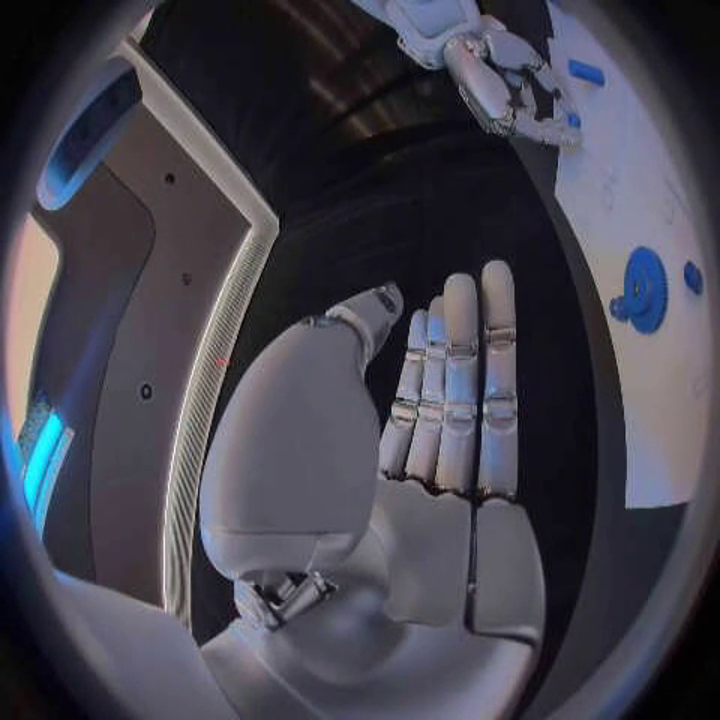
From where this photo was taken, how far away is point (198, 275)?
About 1.124 meters
